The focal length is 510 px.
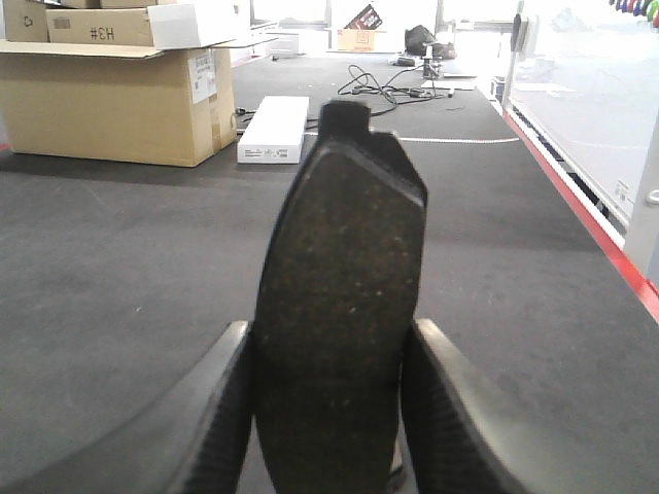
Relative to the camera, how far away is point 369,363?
0.118 meters

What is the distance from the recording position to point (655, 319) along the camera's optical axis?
60.2 centimetres

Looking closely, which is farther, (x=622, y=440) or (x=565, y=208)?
(x=565, y=208)

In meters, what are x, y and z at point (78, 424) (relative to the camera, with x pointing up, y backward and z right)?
(-0.170, -0.450, -0.217)

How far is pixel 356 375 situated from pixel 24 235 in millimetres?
830

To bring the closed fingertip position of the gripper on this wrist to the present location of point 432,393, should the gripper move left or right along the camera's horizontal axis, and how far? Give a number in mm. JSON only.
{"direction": "right", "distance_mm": 20}

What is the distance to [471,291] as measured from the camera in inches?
25.75

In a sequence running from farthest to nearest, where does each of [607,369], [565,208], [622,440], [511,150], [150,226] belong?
1. [511,150]
2. [565,208]
3. [150,226]
4. [607,369]
5. [622,440]

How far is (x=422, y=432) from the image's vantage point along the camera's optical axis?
10.8 centimetres

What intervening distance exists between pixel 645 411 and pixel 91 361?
1.751 ft

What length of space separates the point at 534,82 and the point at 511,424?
5.143 ft

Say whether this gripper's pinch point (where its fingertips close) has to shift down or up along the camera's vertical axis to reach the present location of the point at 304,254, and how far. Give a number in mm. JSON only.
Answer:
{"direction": "up", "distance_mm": 25}

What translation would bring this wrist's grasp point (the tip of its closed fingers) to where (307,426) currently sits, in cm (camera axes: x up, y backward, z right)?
(-1.8, -0.4, -0.5)

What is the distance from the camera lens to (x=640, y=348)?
551 mm

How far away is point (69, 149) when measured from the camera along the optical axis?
1153 millimetres

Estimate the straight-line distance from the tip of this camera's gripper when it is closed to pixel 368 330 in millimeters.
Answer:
13

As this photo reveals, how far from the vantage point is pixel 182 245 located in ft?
2.525

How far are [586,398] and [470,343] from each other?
4.74 inches

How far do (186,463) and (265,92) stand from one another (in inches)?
82.81

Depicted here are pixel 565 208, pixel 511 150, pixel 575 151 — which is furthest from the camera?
pixel 511 150

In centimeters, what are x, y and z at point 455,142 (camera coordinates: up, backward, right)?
(22.9, -132.7, 33.2)

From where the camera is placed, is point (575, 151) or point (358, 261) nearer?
point (358, 261)

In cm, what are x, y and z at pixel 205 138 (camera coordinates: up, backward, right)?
(20.5, -114.0, -27.3)

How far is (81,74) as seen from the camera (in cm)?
106.3

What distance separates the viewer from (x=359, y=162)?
0.355 ft

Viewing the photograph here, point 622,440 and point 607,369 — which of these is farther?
point 607,369

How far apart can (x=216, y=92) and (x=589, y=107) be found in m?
0.792
